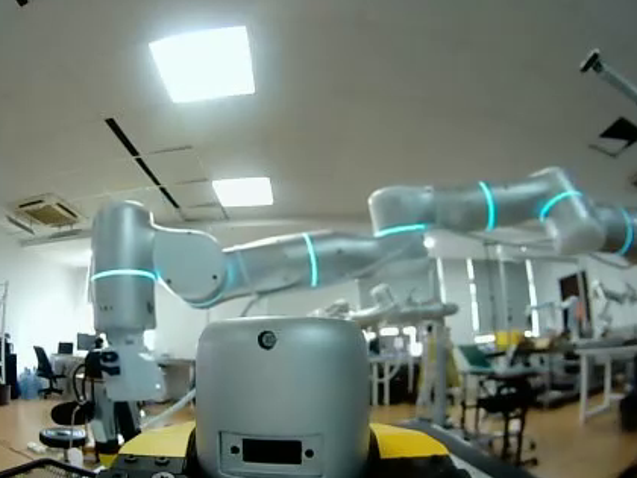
How far is the point at (188, 223) from me, looking through this camera in m?
4.10m
How far is the point at (467, 349) from me, looking through this camera in m?
2.27m
How far is the point at (170, 213) from me, looking through this camera in m?
3.76m
How far is the point at (301, 26) from me, looking through this camera in m?
1.58m
How far is the point at (320, 166) from me, looking through this camera in m?
3.11m
